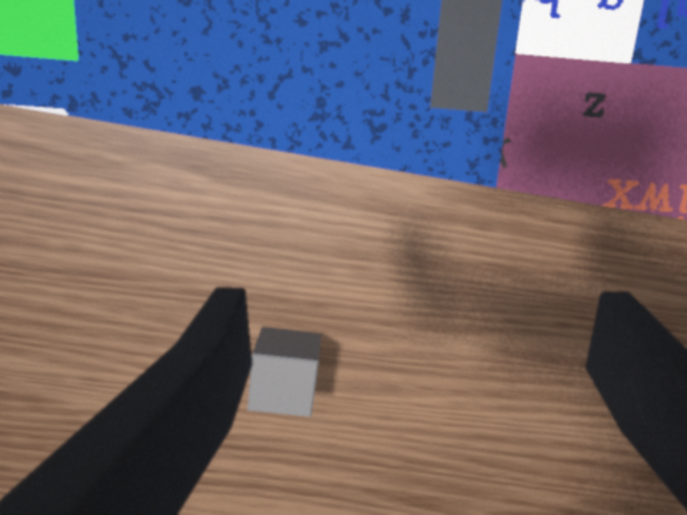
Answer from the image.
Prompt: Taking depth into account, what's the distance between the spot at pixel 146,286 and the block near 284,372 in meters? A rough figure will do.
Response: Roughly 0.08 metres

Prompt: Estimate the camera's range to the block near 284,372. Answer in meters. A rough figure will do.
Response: Roughly 0.26 metres

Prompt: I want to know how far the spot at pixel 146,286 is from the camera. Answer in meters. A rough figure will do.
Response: Roughly 0.28 metres

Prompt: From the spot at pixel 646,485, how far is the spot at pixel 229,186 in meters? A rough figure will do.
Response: Roughly 0.28 metres

